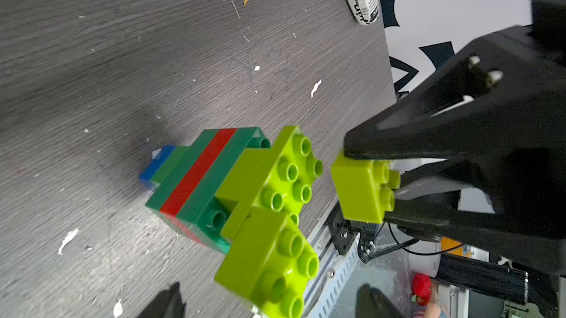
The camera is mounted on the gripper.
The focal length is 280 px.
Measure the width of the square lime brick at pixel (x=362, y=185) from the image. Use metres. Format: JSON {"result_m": 0.028}
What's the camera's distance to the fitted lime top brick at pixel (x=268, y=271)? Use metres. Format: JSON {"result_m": 0.098}
